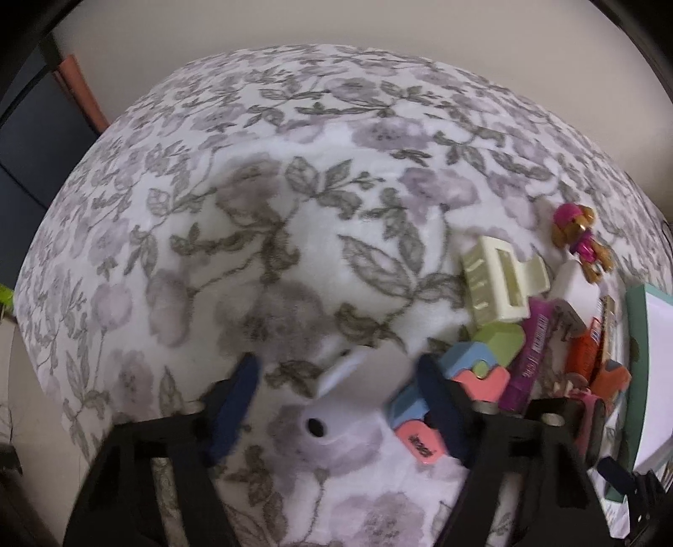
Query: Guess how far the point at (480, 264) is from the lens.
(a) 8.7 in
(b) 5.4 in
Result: (b) 5.4 in
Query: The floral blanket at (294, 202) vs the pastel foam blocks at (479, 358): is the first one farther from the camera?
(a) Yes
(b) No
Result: (a) Yes
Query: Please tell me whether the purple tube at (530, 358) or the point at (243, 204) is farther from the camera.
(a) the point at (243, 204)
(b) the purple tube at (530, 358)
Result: (a) the point at (243, 204)
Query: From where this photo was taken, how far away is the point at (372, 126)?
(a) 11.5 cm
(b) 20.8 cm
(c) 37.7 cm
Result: (b) 20.8 cm
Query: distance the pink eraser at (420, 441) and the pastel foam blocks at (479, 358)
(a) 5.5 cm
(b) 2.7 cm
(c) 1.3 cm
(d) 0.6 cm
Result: (a) 5.5 cm
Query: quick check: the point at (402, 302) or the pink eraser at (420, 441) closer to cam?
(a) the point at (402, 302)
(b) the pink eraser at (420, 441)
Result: (b) the pink eraser at (420, 441)
